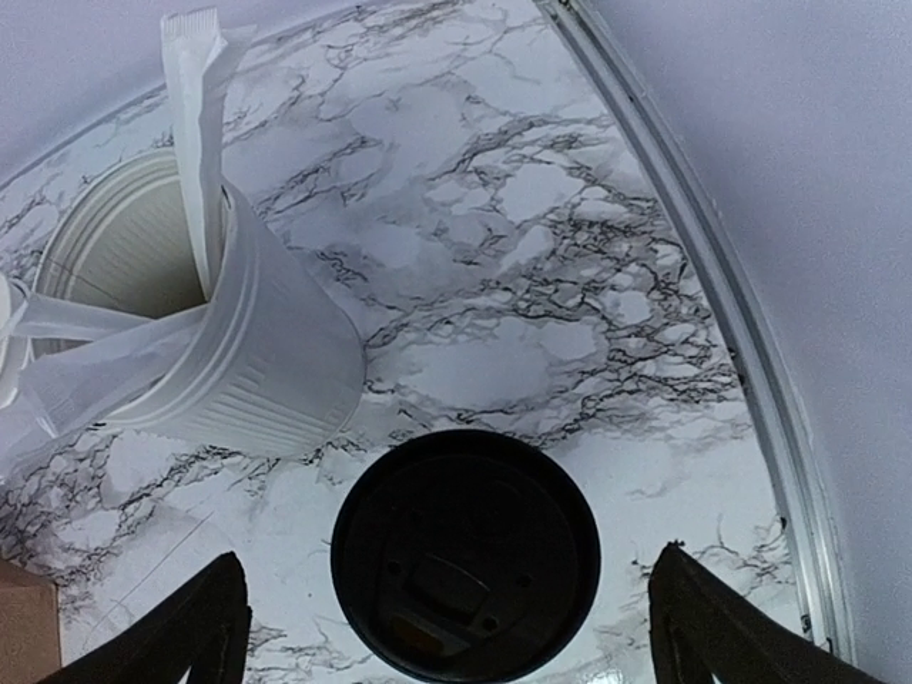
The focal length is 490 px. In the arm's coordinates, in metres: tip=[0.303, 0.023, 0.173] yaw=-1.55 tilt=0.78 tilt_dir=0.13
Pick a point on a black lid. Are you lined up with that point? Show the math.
Black lid: at (466, 562)
Going straight down, the gripper lands at: (464, 560)
Gap right in the image ~ 0.000 m
Gap up in the image ~ 0.000 m
Image right, in the arm's axes = (cos(yaw), sin(yaw)) = (cos(-1.55), sin(-1.55)) = (0.021, -1.000)
Image up, in the arm's axes = (-sin(yaw), cos(yaw)) = (1.000, 0.021)
Move = gap right * image right + gap up * image up = 0.000 * (0.021, -1.000) + 0.000 * (1.000, 0.021) = (0.000, 0.000) m
New position = tip + move = (0.303, 0.023) + (0.000, 0.000) = (0.303, 0.023) m
Length of the move = sqrt(0.000**2 + 0.000**2) = 0.000 m
Lined up (within 0.02 m)? 0.000 < 0.02, so yes
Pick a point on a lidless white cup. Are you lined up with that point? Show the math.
Lidless white cup: at (267, 381)
Going straight down, the gripper lands at: (464, 560)
Gap right in the image ~ -0.076 m
Gap up in the image ~ 0.062 m
Image right, in the arm's axes = (cos(yaw), sin(yaw)) = (cos(-1.55), sin(-1.55)) = (0.021, -1.000)
Image up, in the arm's axes = (-sin(yaw), cos(yaw)) = (1.000, 0.021)
Move = gap right * image right + gap up * image up = -0.076 * (0.021, -1.000) + 0.062 * (1.000, 0.021) = (0.060, 0.077) m
New position = tip + move = (0.303, 0.023) + (0.060, 0.077) = (0.363, 0.100) m
Length of the move = sqrt(0.060**2 + 0.077**2) = 0.098 m
Lined up (within 0.02 m)? 0.098 >= 0.02, so no
